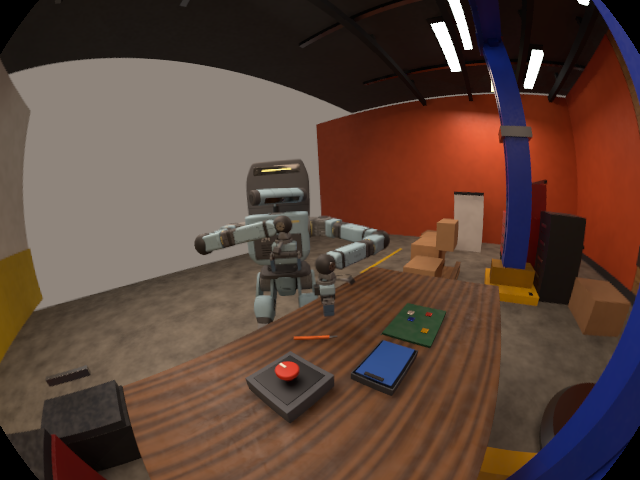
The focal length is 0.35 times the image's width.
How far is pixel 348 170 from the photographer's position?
7.87 metres

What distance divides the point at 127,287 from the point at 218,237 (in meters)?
4.34

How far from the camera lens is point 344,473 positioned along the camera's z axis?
0.27 metres

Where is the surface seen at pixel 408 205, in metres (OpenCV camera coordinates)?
(2.817, -1.098, 6.658)

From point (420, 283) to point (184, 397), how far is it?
50.03 inches

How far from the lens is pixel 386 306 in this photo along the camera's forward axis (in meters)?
1.00

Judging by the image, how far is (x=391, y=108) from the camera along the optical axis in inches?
245.56

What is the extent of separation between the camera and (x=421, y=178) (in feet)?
20.31

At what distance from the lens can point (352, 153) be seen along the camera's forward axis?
7.60 m

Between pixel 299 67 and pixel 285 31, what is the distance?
1.43m

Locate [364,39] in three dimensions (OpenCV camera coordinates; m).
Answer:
(0.766, -3.450, 2.682)

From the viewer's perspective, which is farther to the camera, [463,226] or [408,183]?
[408,183]

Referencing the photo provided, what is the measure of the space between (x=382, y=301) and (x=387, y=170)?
6663 mm

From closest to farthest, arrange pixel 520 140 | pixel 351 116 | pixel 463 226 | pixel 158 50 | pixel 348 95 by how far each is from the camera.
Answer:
pixel 520 140 < pixel 158 50 < pixel 463 226 < pixel 348 95 < pixel 351 116

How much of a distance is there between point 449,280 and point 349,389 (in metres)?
0.99

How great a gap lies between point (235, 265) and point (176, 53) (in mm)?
4759

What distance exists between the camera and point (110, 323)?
1974 mm

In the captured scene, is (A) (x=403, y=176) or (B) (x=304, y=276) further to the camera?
(A) (x=403, y=176)

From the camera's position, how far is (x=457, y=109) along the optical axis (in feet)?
16.03

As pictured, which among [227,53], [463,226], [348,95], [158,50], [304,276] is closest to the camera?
[304,276]

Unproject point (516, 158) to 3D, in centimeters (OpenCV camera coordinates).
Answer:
(263.4, -109.2, 201.9)

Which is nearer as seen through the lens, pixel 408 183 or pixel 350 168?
pixel 408 183

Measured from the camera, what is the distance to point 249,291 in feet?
10.79
